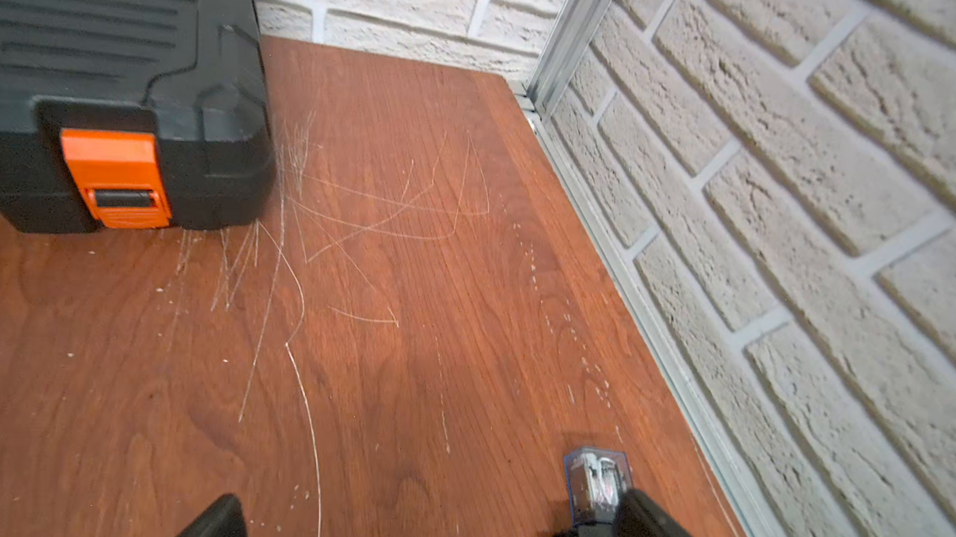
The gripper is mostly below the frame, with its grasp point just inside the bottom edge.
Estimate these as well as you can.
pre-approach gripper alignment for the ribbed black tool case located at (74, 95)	155 mm left / 78 mm up
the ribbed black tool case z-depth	173 mm
